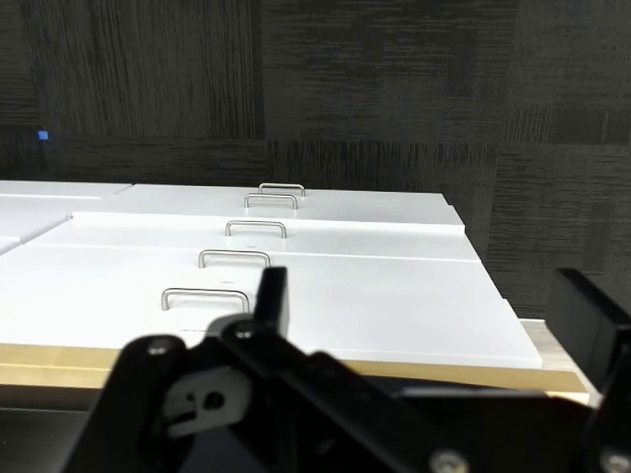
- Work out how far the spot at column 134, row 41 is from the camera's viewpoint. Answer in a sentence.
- The distance between the camera and the spot at column 134, row 41 comes out to 1.22 meters.
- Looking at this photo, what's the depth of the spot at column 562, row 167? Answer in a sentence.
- The camera sees the spot at column 562, row 167 at a depth of 1.24 meters.
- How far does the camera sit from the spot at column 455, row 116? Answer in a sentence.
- The spot at column 455, row 116 lies at roughly 1.22 meters from the camera.
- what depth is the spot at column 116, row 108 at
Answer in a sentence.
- The spot at column 116, row 108 is at a depth of 1.29 meters.
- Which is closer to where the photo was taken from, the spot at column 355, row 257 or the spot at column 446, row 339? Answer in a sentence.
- Between the spot at column 355, row 257 and the spot at column 446, row 339, the one more in the foreground is the spot at column 446, row 339.
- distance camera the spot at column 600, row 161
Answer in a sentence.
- From where the picture was taken, the spot at column 600, row 161 is about 1.23 meters away.
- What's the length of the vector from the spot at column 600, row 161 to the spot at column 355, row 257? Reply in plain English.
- Straight-line distance, the spot at column 600, row 161 to the spot at column 355, row 257: 0.84 meters.
